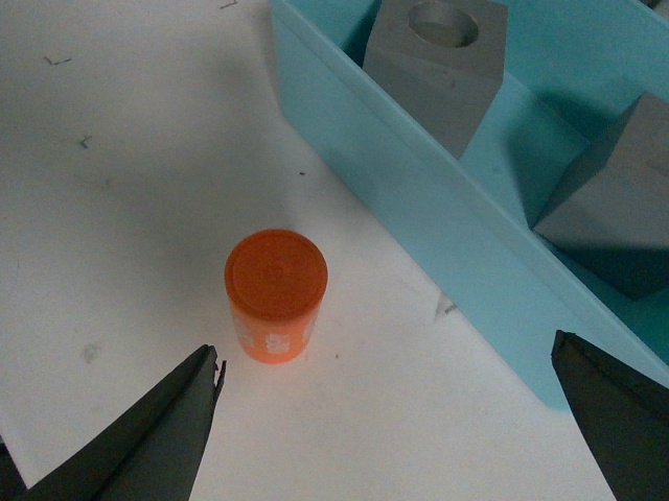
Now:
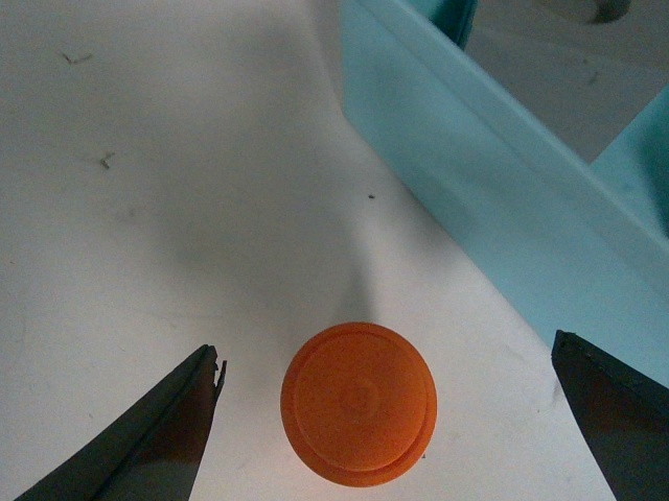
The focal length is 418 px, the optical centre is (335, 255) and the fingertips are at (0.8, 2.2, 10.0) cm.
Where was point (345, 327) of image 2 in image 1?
[270, 232]
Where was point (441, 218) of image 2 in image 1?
[355, 190]
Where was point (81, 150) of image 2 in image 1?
[62, 133]
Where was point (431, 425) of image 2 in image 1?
[322, 289]
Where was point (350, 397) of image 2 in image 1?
[270, 271]
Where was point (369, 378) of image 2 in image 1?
[284, 261]
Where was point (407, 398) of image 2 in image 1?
[307, 274]
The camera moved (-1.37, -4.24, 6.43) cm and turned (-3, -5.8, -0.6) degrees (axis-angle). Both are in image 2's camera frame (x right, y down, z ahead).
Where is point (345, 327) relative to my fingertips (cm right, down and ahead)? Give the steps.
Same point in image 1: (270, 232)
Lens distortion: small
Corrected for the turn = (270, 232) rotated by (3, 5.8, 0.6) degrees = (313, 210)
Parallax in y = 210 - 327 = -117 px
Pixels from centre = 210 - 255 = -45 px
Depth = (focal length * move down - pixels from centre * move ahead) / parallax = (418 * (-4.24) - (-45) * 6.43) / (-117) = (-1772.32 - (-289.35)) / (-117) = -1482.97 / (-117) = 12.7 cm
Right of the camera = (x - centre x) * depth / focal length = (345 - 335) * 12.7 / 418 = 0.3 cm
Down from the camera = (y - centre y) * depth / focal length = (327 - 255) * 12.7 / 418 = 2.2 cm
From the fingertips = (right, down, depth) - fingertips = (0.3, 2.2, 12.7) - (0.8, 2.2, 10.0) = (-0.5, 0.0, 2.7) cm
Between the fingers? no
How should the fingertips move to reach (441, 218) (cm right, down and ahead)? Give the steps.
Same point in image 1: (355, 190)
Lens distortion: small
Corrected for the turn = (355, 190) rotated by (3, 5.8, 0.6) degrees = (399, 167)
Parallax in y = 167 - 218 = -51 px
Pixels from centre = 167 - 255 = -88 px
Depth = (focal length * move down - pixels from centre * move ahead) / parallax = (418 * (-4.24) - (-88) * 6.43) / (-51) = (-1772.32 - (-565.84)) / (-51) = -1206.48 / (-51) = 23.7 cm
Right of the camera = (x - centre x) * depth / focal length = (441 - 335) * 23.7 / 418 = 6.0 cm
Down from the camera = (y - centre y) * depth / focal length = (218 - 255) * 23.7 / 418 = -2.1 cm
From the fingertips = (right, down, depth) - fingertips = (6.0, -2.1, 23.7) - (0.8, 2.2, 10.0) = (5.2, -4.3, 13.7) cm
Between the fingers? no
